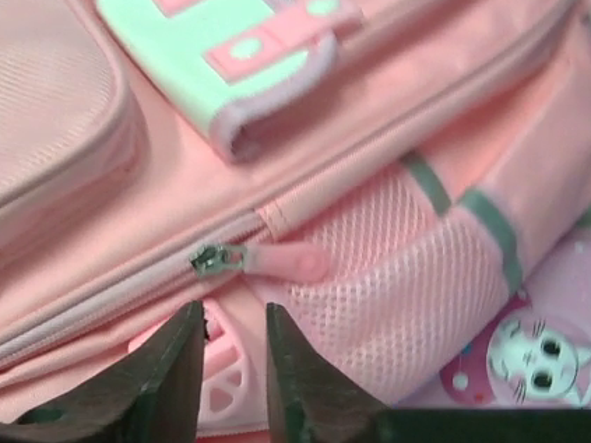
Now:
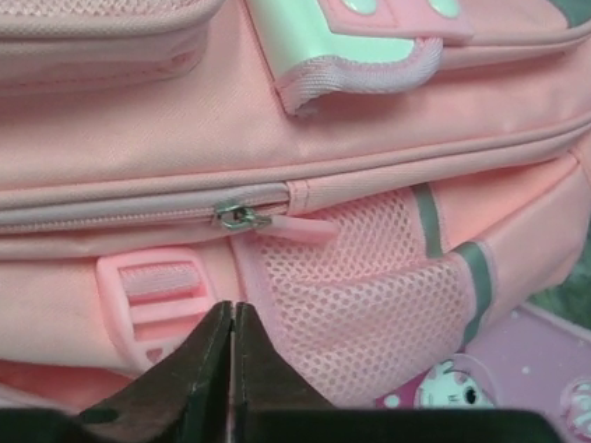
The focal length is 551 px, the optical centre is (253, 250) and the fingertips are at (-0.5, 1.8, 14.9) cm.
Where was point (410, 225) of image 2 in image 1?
[410, 196]
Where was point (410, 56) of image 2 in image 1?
[306, 63]
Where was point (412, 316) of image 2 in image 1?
[435, 281]
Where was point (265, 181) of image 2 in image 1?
[233, 217]
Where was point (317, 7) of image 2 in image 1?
[214, 73]
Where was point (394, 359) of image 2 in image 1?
[435, 328]
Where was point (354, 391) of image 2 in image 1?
[405, 371]
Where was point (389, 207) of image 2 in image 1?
[383, 188]
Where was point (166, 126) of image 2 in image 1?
[139, 215]
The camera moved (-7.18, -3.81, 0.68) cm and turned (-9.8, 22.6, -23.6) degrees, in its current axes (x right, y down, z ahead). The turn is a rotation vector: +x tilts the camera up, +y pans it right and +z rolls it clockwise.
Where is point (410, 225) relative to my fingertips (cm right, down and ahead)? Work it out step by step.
Same point in image 1: (410, 196)
Lens distortion: small
With the camera's turn undone = (410, 196) rotated by (9.8, -22.6, 23.6) degrees = (223, 127)
Shift in x = 223 - 410 = -187 px
Pixels from centre = 223 - 253 = -30 px
Depth = (focal length × move right - pixels from centre × move ahead) / shift = (551 × (-7.18) - (-30) × 0.68) / (-187) = (-3956.18 - (-20.4)) / (-187) = -3935.78 / (-187) = 21.0 cm
Right of the camera = (x - centre x) × depth / focal length = (410 - 253) × 21.0 / 551 = 6.0 cm
Down from the camera = (y - centre y) × depth / focal length = (225 - 250) × 21.0 / 551 = -1.0 cm
Offset = (right, down, depth) - fingertips = (6.0, -1.0, 21.0) - (-0.5, 1.8, 14.9) = (6.5, -2.8, 6.1) cm
If I closed now, would that point be between the fingertips? no
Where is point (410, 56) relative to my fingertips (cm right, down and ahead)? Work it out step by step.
Same point in image 1: (306, 63)
Lens distortion: small
With the camera's turn undone = (306, 63) rotated by (9.8, -22.6, 23.6) degrees = (185, -56)
Shift in x = 185 - 410 = -225 px
Pixels from centre = 185 - 253 = -68 px
Depth = (focal length × move right - pixels from centre × move ahead) / shift = (551 × (-7.18) - (-68) × 0.68) / (-225) = (-3956.18 - (-46.24)) / (-225) = -3909.94 / (-225) = 17.4 cm
Right of the camera = (x - centre x) × depth / focal length = (410 - 253) × 17.4 / 551 = 5.0 cm
Down from the camera = (y - centre y) × depth / focal length = (56 - 250) × 17.4 / 551 = -6.1 cm
Offset = (right, down, depth) - fingertips = (5.0, -6.1, 17.4) - (-0.5, 1.8, 14.9) = (5.5, -7.9, 2.5) cm
If I closed now, would that point be between the fingertips? no
